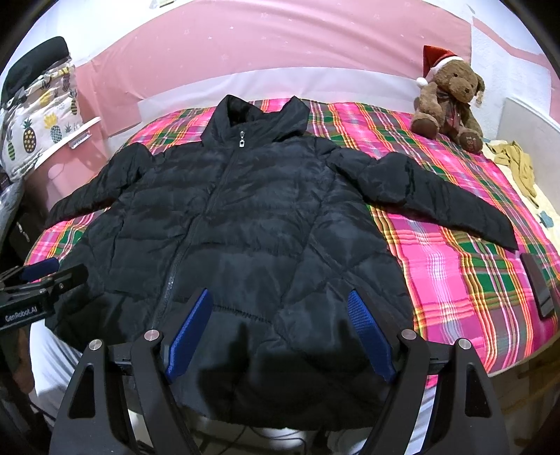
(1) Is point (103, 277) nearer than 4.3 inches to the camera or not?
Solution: No
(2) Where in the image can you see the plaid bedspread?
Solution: (455, 266)
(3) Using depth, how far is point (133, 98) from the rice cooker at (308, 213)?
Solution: Not in this picture
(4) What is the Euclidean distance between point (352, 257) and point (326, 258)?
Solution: 1.1 inches
